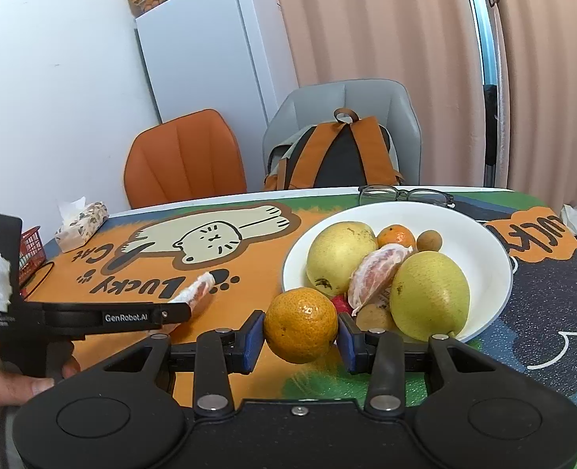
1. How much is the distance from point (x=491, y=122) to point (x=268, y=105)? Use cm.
118.3 cm
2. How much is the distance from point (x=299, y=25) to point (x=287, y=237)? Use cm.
133.5 cm
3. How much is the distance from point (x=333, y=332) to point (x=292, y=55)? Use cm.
150.8 cm
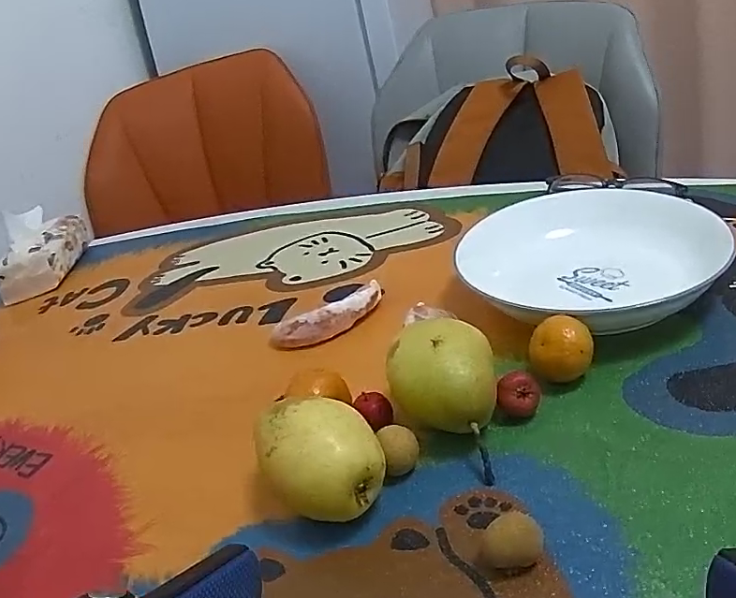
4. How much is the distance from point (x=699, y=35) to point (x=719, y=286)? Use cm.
132.2 cm
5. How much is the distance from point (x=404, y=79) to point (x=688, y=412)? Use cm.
87.9 cm
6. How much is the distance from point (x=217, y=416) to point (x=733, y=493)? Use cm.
33.1 cm
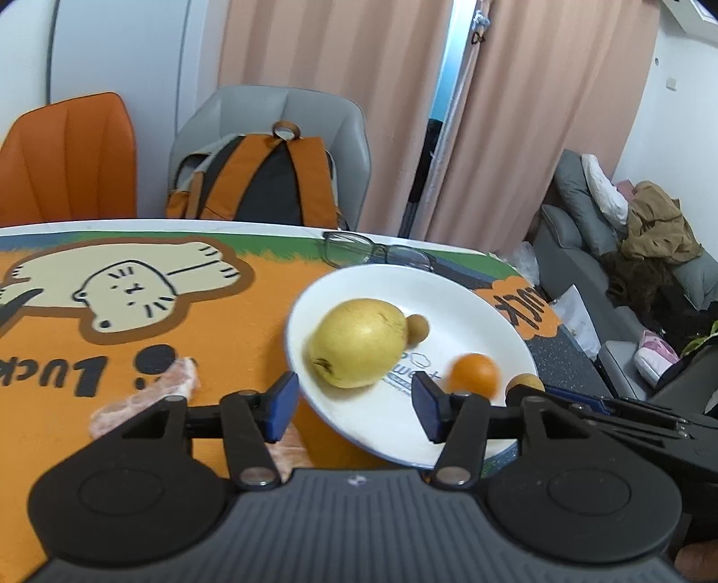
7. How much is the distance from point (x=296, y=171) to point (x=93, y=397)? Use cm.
54.9 cm
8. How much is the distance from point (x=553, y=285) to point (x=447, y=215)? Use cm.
73.1 cm
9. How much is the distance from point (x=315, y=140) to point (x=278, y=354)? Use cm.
53.6 cm
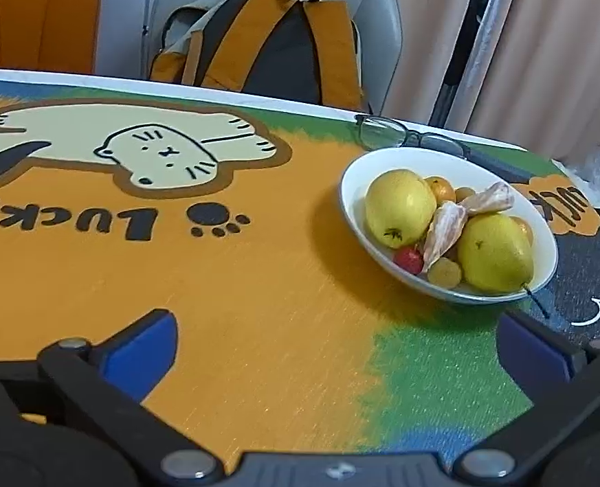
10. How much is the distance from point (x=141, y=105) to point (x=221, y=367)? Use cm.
35.0 cm
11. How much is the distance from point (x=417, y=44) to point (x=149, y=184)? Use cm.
144.5 cm
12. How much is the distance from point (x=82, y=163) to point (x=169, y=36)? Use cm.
48.0 cm
